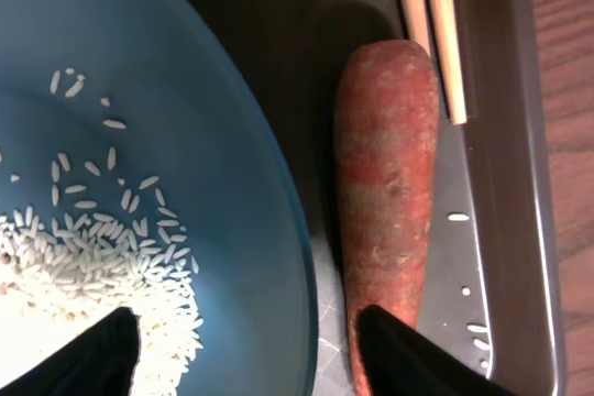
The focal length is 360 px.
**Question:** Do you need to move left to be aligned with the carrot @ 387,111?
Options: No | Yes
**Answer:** No

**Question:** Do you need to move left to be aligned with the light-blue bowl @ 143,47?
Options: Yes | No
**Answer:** Yes

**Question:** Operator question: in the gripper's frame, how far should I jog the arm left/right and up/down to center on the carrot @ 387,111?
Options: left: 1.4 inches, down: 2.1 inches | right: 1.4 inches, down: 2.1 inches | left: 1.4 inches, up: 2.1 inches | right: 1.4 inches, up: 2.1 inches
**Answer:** right: 1.4 inches, up: 2.1 inches

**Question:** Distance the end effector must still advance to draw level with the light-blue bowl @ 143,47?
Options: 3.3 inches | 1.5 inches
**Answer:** 1.5 inches

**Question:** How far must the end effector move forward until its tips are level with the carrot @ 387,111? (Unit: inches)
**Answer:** 0.7 inches

